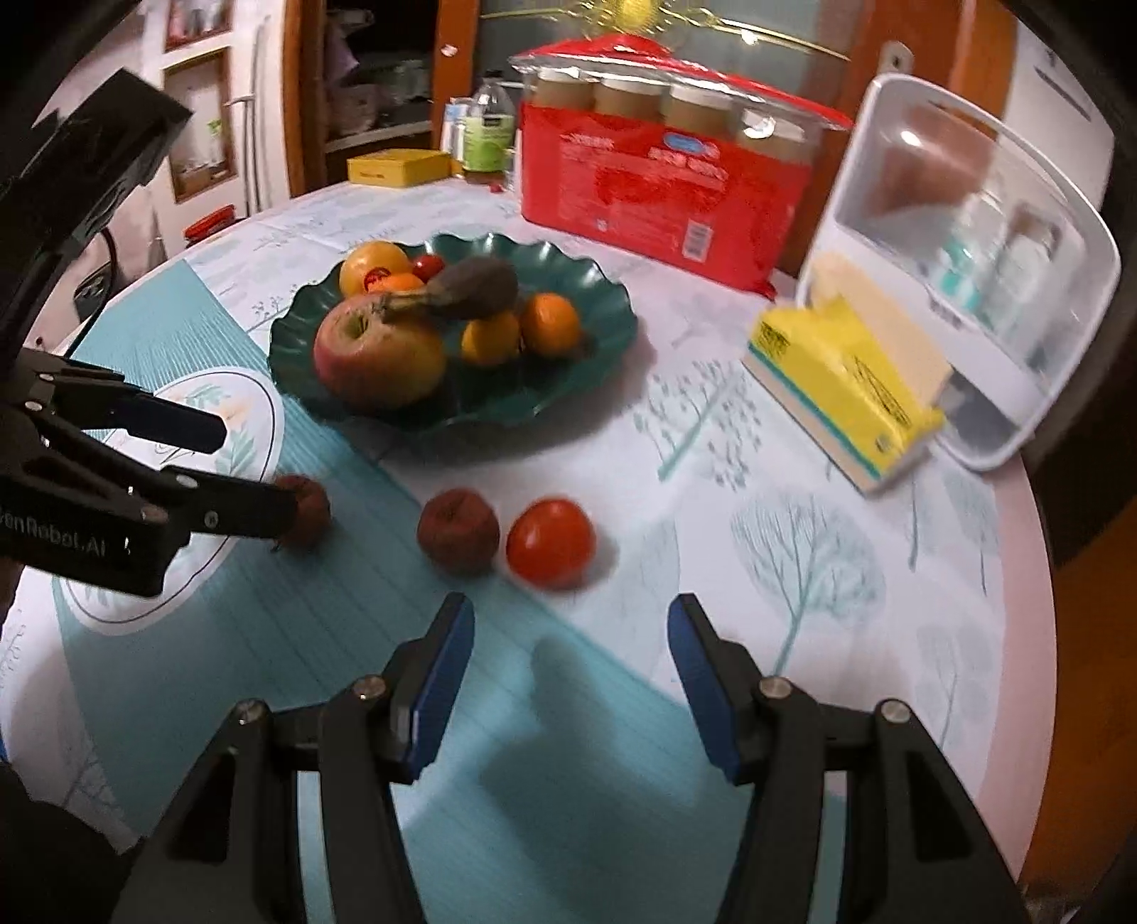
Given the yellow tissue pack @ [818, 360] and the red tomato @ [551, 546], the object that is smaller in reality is the red tomato.
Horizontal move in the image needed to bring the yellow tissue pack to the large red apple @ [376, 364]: left.
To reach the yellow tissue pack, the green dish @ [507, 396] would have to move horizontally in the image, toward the right.
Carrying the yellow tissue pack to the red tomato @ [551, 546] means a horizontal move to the left in the frame.
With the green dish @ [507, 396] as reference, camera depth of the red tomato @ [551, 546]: closer.
